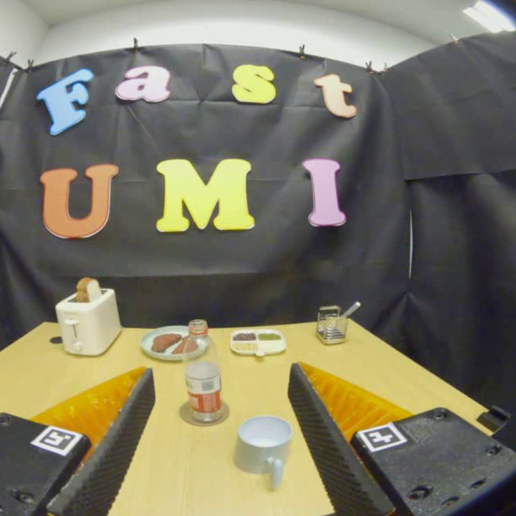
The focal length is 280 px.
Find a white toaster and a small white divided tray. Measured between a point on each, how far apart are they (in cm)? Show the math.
White toaster: pixel (87, 322), depth ~ 66.6 cm
Small white divided tray: pixel (258, 342), depth ~ 79.7 cm
Offset in the image plane ~ 47.8 cm
Depth offset = 79.7 - 66.6 = 13.1 cm
Distance = sqrt(offset in the image plane**2 + depth offset**2) = sqrt(47.8**2 + 13.1**2) = 49.6 cm
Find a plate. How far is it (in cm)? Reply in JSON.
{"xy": [172, 342], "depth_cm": 80.6}
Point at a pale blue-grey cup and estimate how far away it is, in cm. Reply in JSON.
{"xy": [264, 446], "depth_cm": 27.8}
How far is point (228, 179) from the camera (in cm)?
99.1
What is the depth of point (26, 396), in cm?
43.6
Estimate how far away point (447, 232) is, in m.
0.813
